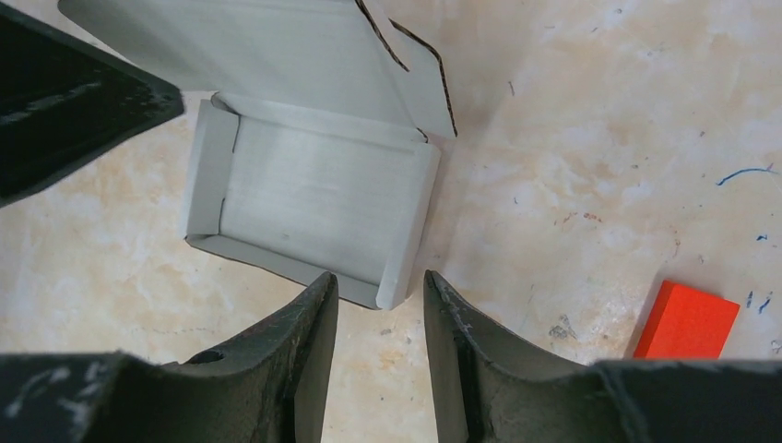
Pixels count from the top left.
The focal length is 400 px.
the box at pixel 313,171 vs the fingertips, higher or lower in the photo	higher
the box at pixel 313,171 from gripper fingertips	0.099 m
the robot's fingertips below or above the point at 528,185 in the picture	below
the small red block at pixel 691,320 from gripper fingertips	0.129 m
